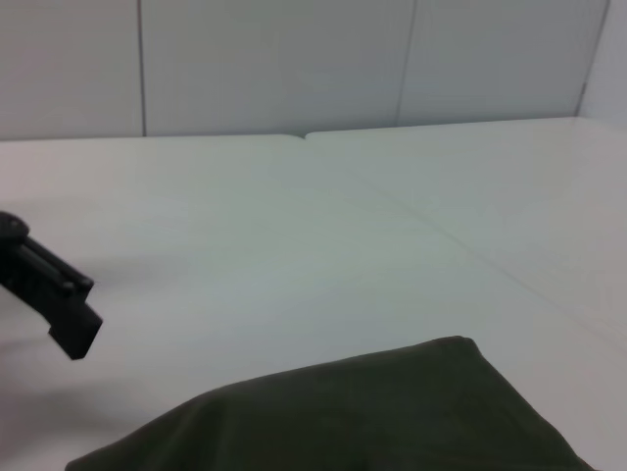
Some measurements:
From the lens, the shirt near 372,413 is about 29.0 cm away.
The point at 169,217 sits deeper in the scene than the point at 153,392, by 21.5 cm.
The point at 396,197 lies at roughly 65.4 cm from the camera.
The distance between the camera and the point at 527,213 comes out to 65.0 cm.
Of the two, the point at 315,316 and the point at 502,446, the farther is the point at 315,316.
Measured from the camera, the point at 164,267 is 46.4 cm away.
The real-world distance between the shirt near 372,413 and the point at 502,446 is approximately 6.3 cm.
